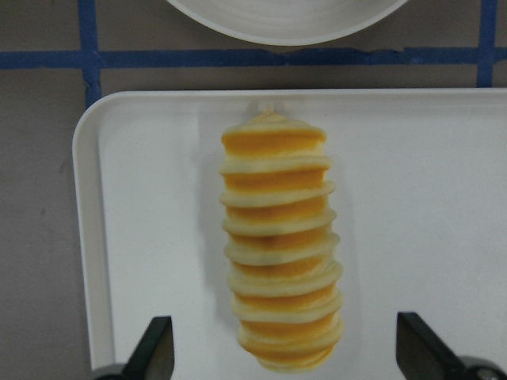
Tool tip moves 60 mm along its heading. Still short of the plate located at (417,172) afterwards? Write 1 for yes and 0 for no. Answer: 1
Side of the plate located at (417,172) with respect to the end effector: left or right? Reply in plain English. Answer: From the hand's current position, the plate located at (417,172) is to the right.
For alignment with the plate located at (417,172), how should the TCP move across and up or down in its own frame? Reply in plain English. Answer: The in-plane displacement from the gripper axis to the plate located at (417,172) amounts to 90 mm right and 63 mm up.
